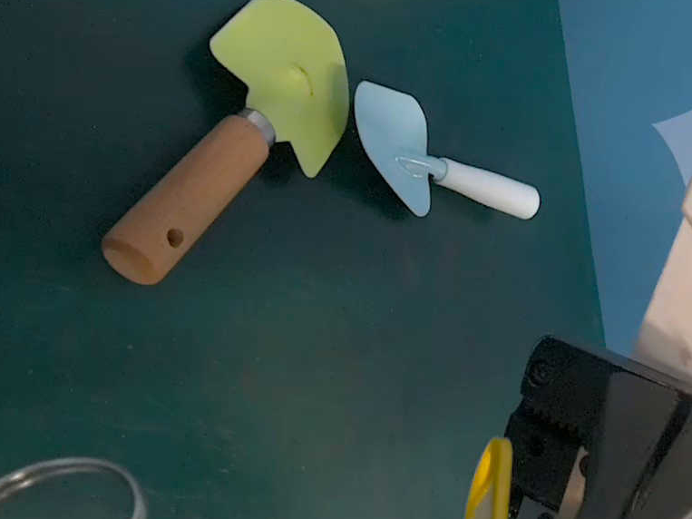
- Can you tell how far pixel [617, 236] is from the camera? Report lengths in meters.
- 0.637 meters.
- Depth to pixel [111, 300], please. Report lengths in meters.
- 0.262 meters.
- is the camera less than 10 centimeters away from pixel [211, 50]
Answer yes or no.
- No.
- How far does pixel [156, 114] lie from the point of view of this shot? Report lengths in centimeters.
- 28.9 centimeters.
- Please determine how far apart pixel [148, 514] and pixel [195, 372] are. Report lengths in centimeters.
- 5.3 centimeters.
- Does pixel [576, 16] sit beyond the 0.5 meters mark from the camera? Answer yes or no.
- Yes.
